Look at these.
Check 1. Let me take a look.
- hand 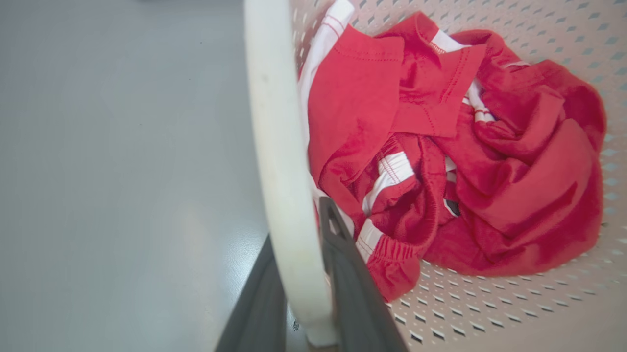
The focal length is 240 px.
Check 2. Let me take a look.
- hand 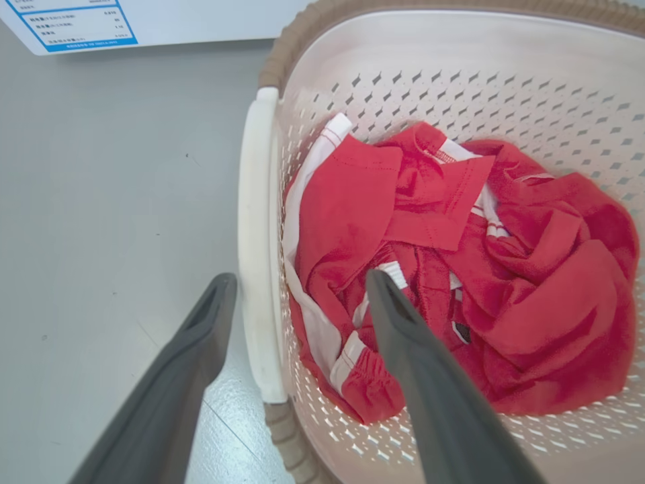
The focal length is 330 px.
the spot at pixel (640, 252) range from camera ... 0.211 metres
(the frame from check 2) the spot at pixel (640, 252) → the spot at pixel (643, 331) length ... 0.050 metres
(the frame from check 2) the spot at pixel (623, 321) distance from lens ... 0.200 metres
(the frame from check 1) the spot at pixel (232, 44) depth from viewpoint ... 0.307 metres
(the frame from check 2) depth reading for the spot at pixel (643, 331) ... 0.203 metres
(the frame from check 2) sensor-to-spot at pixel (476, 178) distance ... 0.215 metres
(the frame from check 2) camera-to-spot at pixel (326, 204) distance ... 0.191 metres
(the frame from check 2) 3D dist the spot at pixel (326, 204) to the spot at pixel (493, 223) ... 0.120 metres
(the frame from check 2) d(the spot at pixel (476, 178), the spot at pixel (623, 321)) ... 0.125 metres
